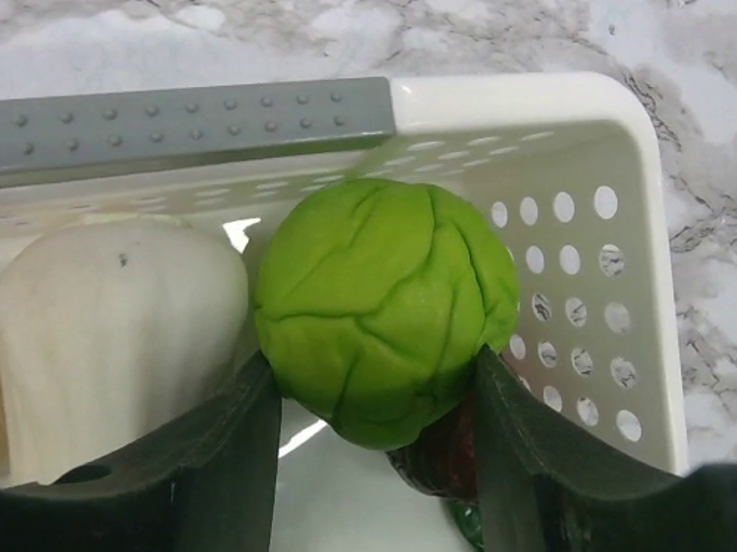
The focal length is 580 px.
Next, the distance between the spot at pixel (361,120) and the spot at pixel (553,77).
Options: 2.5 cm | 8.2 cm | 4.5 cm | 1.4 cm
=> 4.5 cm
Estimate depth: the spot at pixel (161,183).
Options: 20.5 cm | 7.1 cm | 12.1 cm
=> 12.1 cm
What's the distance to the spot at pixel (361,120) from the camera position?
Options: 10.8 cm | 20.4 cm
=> 10.8 cm
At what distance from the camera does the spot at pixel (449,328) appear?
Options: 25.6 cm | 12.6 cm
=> 12.6 cm
